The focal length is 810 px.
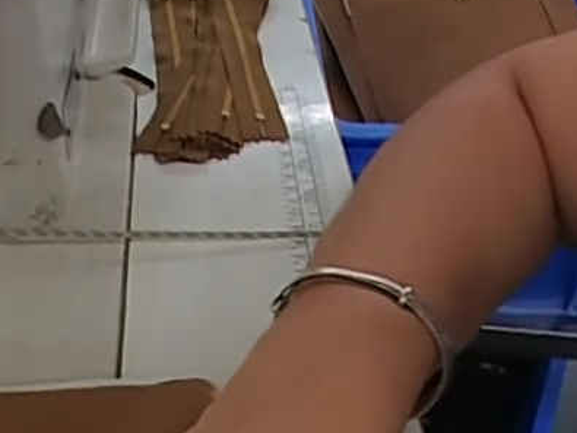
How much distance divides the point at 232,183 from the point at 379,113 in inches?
16.96

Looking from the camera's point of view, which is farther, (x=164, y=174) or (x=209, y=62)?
(x=209, y=62)

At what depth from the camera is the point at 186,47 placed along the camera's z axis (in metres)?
0.495

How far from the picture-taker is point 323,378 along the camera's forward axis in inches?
9.27

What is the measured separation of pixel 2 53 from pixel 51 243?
94mm

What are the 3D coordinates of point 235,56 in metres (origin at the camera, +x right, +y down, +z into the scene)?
(-0.032, -0.097, 0.485)

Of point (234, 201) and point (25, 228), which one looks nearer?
point (25, 228)

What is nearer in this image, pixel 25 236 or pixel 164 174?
pixel 25 236

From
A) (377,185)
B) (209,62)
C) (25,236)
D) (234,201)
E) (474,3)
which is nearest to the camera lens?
(377,185)

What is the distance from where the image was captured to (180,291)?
345mm

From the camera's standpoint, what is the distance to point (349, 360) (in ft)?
0.801

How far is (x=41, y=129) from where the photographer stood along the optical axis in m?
0.335

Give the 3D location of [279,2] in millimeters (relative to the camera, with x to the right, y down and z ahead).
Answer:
(-6, -147, 553)

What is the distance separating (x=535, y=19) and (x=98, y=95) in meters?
0.532

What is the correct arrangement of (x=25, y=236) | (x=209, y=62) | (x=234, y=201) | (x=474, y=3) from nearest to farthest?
(x=25, y=236), (x=234, y=201), (x=209, y=62), (x=474, y=3)

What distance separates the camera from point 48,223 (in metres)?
0.365

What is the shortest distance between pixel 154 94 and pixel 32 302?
0.546 feet

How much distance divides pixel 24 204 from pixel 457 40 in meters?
0.539

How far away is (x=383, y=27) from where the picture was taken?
0.731 metres

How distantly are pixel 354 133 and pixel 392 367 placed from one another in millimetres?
331

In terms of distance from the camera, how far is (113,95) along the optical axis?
454 mm

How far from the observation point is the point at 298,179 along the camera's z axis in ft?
1.348

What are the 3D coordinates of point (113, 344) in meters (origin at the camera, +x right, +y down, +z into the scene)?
(-0.070, 0.051, 0.320)
